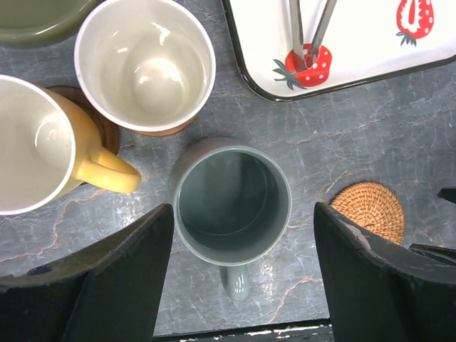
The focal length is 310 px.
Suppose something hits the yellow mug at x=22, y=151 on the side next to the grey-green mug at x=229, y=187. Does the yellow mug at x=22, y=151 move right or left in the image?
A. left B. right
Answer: A. left
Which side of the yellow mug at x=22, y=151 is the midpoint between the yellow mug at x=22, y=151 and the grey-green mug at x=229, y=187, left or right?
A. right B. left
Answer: A. right
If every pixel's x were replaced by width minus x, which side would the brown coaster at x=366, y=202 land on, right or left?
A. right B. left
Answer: B. left
